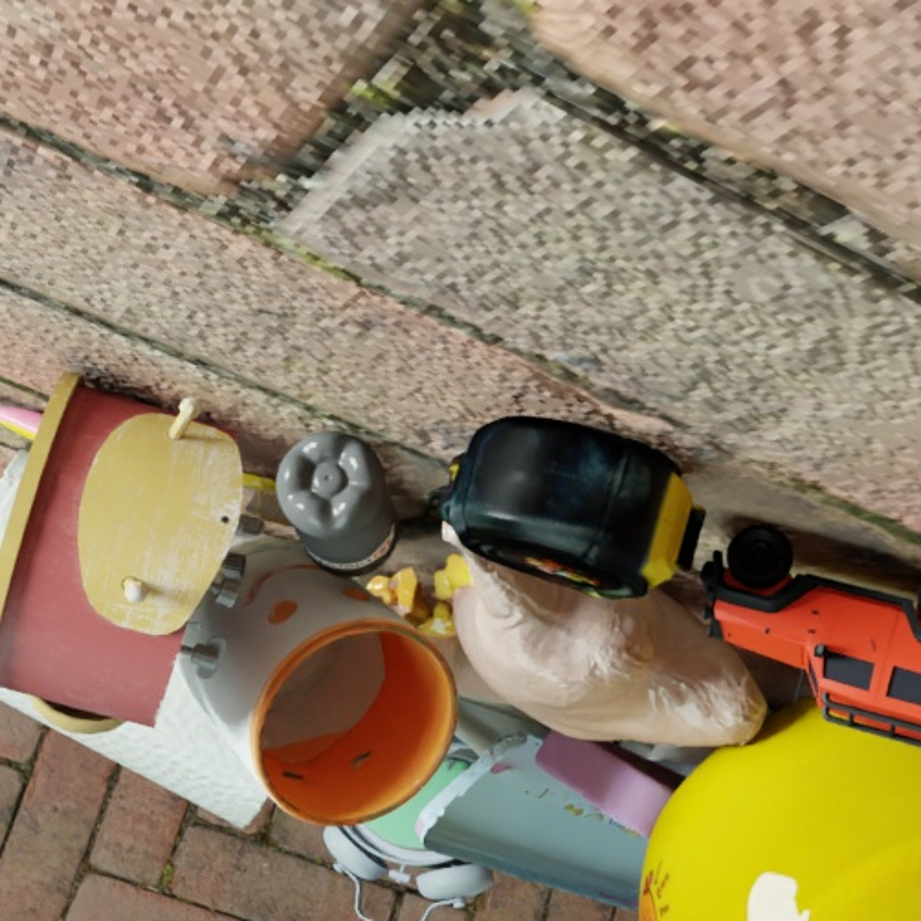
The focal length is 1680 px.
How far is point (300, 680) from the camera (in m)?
0.616
